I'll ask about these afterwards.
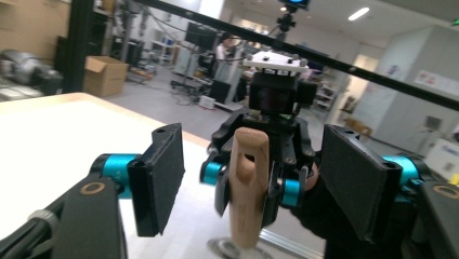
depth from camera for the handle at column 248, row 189 0.13 m
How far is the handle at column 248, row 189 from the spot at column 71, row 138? 0.44 m
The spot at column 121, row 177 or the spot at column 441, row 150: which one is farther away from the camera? the spot at column 441, row 150
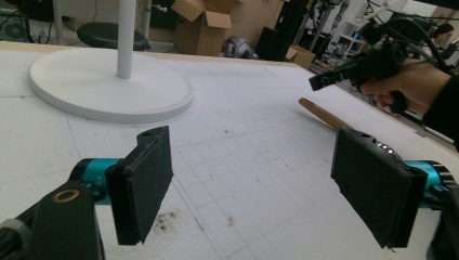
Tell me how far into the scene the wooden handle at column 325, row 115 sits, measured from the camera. 0.42 m
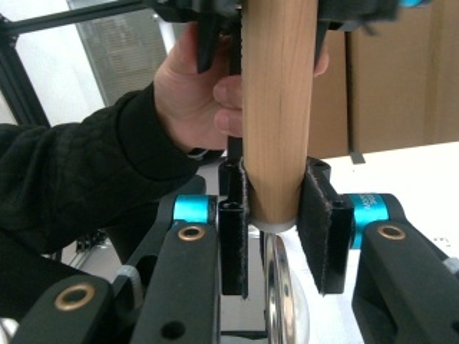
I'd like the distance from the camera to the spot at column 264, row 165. 0.09 m
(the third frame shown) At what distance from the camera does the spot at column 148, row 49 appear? 2.28 m
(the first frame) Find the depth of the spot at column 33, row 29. 2.36 m
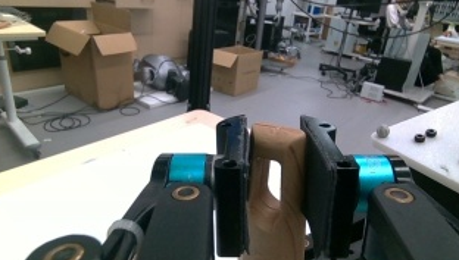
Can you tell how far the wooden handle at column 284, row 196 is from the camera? 0.09 m
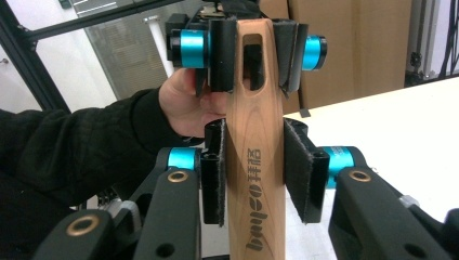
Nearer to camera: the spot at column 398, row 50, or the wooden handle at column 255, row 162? the wooden handle at column 255, row 162
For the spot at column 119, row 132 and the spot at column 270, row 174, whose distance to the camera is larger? the spot at column 119, row 132
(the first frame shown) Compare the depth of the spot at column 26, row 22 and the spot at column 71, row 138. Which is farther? the spot at column 26, row 22
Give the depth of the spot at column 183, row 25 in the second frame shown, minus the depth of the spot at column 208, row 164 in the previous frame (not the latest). 2.25 m
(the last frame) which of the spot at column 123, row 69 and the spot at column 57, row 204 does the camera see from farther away the spot at column 123, row 69
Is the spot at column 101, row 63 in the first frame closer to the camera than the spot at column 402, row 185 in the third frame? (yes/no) no
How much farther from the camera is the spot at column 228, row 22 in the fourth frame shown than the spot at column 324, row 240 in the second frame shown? 3.43 m
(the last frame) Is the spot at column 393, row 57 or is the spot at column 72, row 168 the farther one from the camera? the spot at column 393, row 57
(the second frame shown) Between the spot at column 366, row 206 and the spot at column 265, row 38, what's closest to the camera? the spot at column 366, row 206
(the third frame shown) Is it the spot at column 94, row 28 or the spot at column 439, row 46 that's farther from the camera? the spot at column 94, row 28
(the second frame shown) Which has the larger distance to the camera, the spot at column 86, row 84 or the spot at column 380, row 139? the spot at column 380, row 139
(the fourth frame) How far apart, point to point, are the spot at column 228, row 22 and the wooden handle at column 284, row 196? 3.77 m
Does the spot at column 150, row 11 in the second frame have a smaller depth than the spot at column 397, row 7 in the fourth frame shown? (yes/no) yes
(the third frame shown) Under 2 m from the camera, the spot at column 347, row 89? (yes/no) yes
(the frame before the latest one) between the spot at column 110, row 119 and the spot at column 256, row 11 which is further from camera the spot at column 256, row 11
